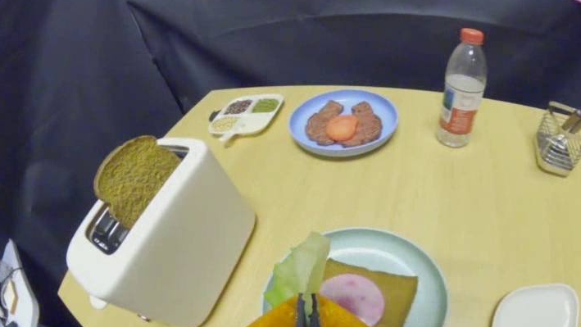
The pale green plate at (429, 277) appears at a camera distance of 23.7 centimeters.
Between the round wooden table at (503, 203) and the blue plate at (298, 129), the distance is 38.6 centimeters.
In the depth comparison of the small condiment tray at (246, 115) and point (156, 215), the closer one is point (156, 215).
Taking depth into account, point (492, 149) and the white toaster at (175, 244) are 50.7 centimeters apart.
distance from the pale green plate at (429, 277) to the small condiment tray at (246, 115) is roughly 50.6 centimeters
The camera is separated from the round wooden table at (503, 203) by 28.6 centimeters.
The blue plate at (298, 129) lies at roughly 49.9 centimeters from the camera.
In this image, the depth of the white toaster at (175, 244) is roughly 23.2 centimeters.
